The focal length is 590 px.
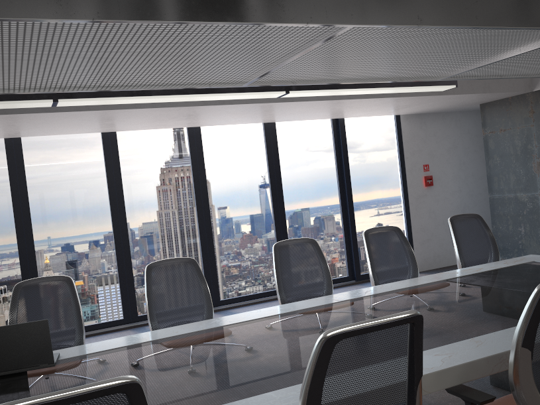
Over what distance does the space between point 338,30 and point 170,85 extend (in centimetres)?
133

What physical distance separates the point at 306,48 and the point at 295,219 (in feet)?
19.0

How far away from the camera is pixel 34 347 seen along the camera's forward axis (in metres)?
3.21

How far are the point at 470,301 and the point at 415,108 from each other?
529 centimetres

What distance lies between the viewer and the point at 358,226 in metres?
9.11

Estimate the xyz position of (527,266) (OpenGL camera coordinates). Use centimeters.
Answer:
(209, -52, -476)

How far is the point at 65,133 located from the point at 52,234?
4.21ft

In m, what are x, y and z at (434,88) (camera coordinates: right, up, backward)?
(1.71, 1.18, -6.09)

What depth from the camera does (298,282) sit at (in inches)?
188

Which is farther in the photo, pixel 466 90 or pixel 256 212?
pixel 256 212

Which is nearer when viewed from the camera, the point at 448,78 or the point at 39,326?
the point at 39,326

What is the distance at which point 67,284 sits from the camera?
13.4 ft

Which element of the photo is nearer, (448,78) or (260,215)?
(448,78)

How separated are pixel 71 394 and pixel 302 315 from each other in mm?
2567

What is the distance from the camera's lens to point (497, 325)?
3131 mm

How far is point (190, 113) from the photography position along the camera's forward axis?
6604 millimetres

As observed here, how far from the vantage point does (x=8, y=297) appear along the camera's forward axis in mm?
7128

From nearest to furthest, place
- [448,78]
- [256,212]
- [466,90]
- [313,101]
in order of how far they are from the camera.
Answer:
[448,78] → [313,101] → [466,90] → [256,212]

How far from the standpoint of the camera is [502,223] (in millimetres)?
8833

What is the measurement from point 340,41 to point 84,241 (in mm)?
5421

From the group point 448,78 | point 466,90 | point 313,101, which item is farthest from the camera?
point 466,90

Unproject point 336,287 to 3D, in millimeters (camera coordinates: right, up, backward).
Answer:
(1004, -1285, -8883)

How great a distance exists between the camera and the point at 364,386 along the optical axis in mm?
2018
